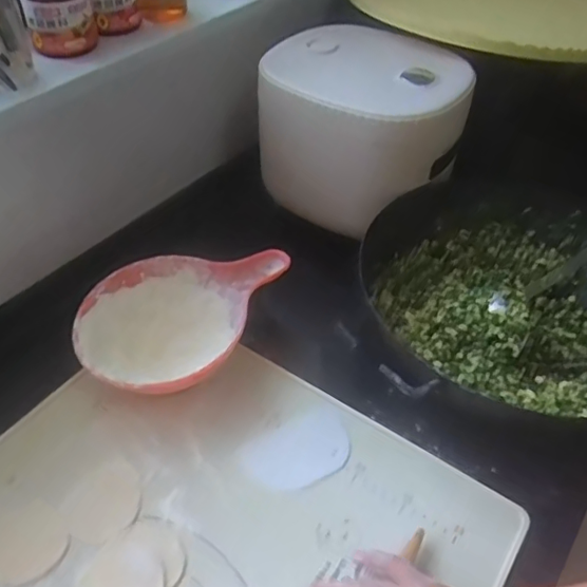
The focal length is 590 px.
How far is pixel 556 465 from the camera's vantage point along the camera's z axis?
1.708 ft

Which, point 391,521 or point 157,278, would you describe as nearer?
point 391,521

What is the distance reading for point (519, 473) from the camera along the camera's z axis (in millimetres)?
544

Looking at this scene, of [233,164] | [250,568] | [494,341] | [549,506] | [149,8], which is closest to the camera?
[250,568]

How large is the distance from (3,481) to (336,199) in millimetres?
466

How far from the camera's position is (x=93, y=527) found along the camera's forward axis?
50.7 cm

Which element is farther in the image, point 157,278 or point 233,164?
point 233,164

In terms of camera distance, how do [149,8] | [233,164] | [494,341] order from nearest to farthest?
[494,341] → [149,8] → [233,164]

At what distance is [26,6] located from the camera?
1.980 ft

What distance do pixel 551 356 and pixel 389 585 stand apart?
0.315 metres

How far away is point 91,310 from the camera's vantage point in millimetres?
613

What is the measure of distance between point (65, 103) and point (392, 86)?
0.388m

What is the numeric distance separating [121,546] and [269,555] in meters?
0.124

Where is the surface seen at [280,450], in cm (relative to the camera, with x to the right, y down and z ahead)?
(-1.3, 15.1, 57.3)

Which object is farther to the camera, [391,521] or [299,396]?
[299,396]

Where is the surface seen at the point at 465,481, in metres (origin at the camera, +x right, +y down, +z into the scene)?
(0.157, 0.172, 0.544)

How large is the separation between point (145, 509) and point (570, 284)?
52.6 centimetres

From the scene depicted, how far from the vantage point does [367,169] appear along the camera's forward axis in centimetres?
67.9

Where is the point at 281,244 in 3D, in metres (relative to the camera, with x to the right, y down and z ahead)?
(-0.018, -0.073, 0.890)

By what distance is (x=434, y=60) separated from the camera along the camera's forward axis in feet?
2.265

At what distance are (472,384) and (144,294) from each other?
0.357 metres

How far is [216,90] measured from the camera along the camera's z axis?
2.605 ft

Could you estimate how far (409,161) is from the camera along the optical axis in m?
0.672
